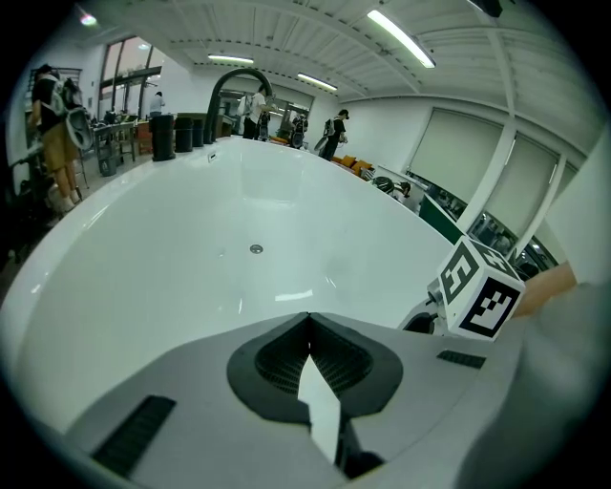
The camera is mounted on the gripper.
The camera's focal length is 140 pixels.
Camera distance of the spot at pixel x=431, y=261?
~34.1 centimeters
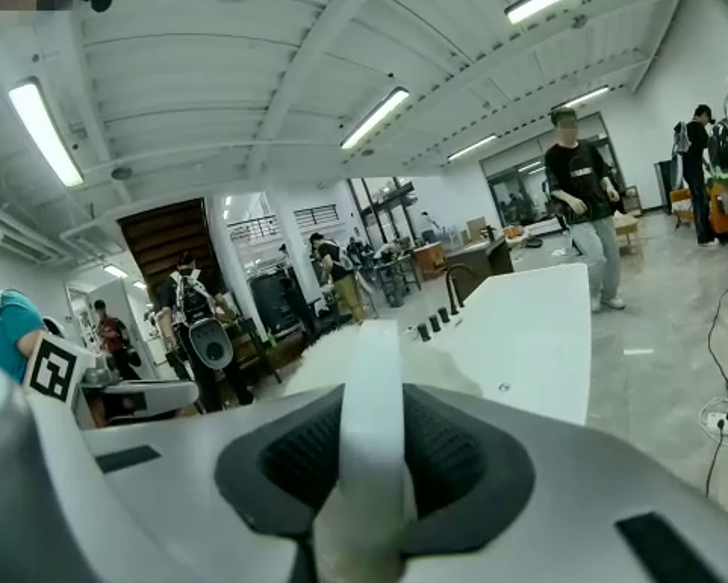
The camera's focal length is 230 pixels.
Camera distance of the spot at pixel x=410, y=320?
~304.6 centimeters
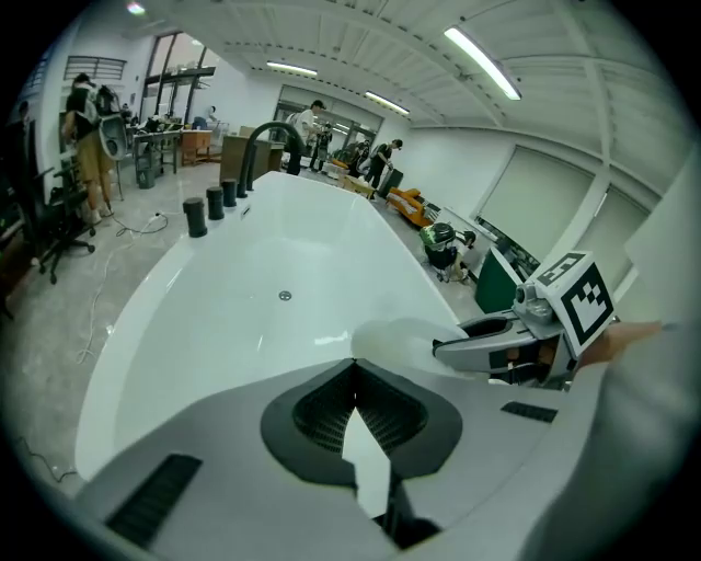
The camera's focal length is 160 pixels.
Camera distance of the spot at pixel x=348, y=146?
~451.9 centimeters
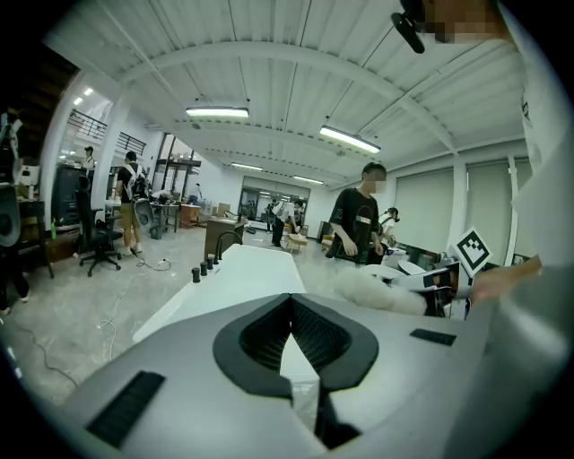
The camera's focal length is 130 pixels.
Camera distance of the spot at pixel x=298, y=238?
~368.6 centimeters
